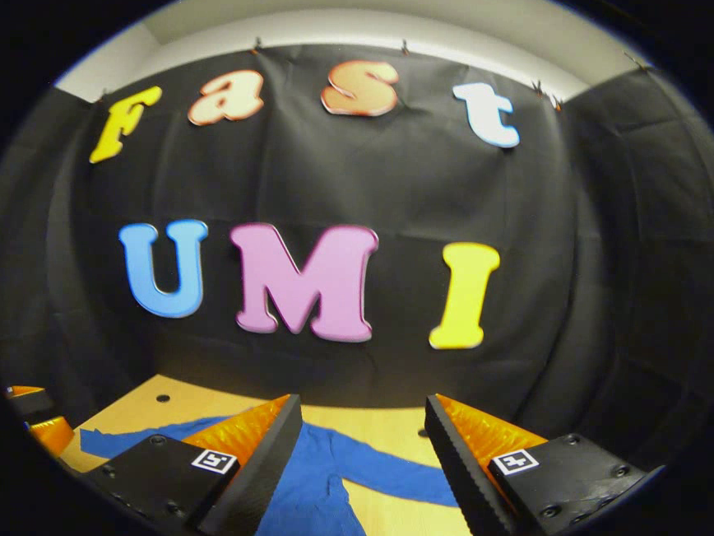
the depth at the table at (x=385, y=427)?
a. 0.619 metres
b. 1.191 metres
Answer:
a. 0.619 metres
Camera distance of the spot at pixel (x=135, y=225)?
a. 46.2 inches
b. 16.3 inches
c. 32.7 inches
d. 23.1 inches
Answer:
d. 23.1 inches
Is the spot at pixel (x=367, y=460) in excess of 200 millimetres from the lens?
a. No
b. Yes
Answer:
b. Yes
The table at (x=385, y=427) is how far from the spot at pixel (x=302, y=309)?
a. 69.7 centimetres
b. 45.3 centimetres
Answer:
b. 45.3 centimetres
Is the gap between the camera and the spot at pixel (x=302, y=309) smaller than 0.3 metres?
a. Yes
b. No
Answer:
b. No
